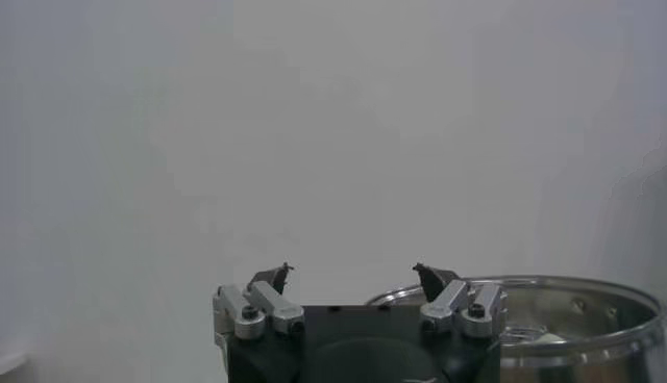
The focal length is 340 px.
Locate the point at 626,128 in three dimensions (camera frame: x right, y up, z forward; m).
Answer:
(0.718, 0.159, 0.835)

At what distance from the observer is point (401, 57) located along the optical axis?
755 millimetres

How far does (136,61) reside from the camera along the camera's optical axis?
2.201 feet

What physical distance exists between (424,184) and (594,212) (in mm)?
430

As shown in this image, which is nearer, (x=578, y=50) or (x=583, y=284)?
(x=583, y=284)

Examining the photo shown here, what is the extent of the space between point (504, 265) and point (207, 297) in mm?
638

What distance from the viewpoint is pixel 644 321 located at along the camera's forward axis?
318 millimetres

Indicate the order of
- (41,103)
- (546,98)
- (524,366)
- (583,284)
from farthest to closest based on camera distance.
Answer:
1. (546,98)
2. (41,103)
3. (583,284)
4. (524,366)

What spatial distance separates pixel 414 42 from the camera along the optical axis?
76.0 cm

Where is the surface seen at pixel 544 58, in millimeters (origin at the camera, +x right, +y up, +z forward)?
(498, 319, 807)

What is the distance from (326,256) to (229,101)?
0.38 meters

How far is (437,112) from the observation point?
762 mm

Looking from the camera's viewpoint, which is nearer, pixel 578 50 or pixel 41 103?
pixel 41 103

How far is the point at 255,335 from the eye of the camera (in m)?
0.15

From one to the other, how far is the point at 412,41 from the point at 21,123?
2.614ft

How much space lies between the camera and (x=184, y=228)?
26.54 inches

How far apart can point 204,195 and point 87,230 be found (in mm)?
226

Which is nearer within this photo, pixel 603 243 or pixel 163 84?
pixel 163 84

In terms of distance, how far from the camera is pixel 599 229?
2.642 feet

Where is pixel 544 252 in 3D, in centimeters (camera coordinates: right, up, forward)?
(47.9, -13.6, 77.9)

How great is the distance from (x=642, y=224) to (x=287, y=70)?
0.92m

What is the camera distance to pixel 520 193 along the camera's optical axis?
2.562ft

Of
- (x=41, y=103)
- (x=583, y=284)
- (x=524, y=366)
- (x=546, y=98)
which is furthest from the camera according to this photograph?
(x=546, y=98)
